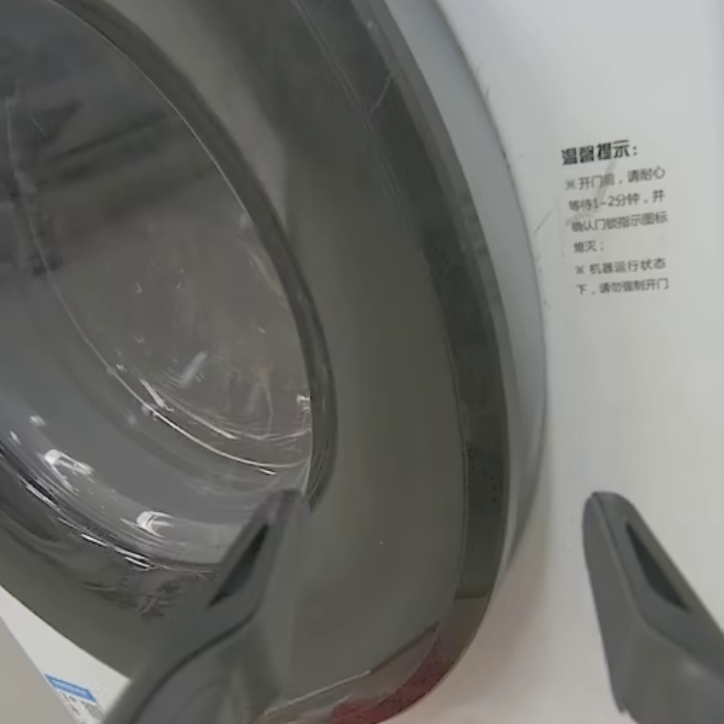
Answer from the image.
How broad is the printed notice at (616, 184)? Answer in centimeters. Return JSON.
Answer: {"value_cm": 3.3}
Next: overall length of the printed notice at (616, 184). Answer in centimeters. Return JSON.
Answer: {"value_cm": 5.2}
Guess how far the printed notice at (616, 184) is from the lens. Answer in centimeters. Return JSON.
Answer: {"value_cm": 22.2}
